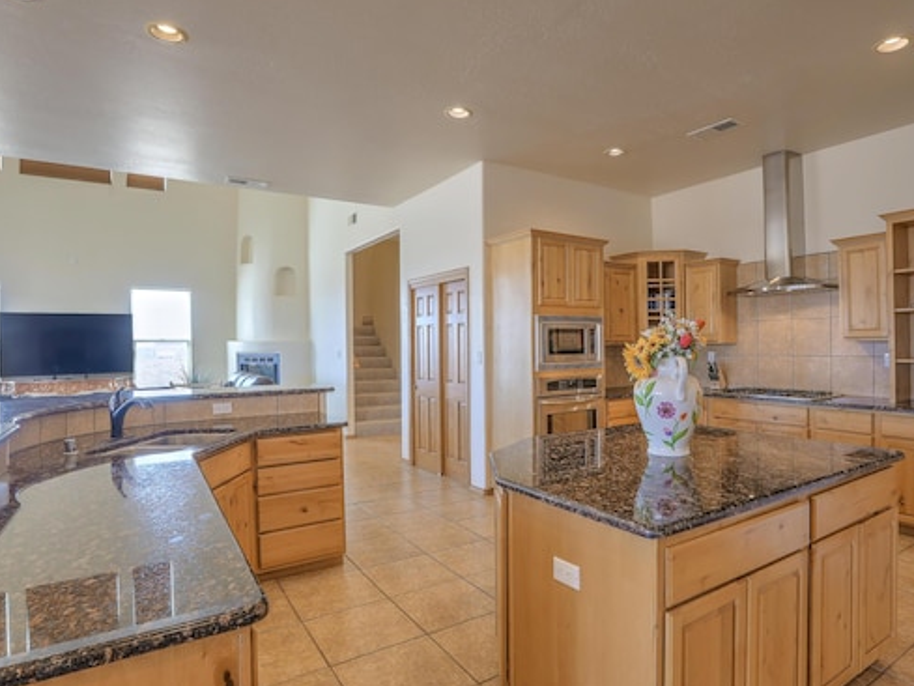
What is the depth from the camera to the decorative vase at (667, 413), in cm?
217.0
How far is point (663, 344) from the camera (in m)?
2.162
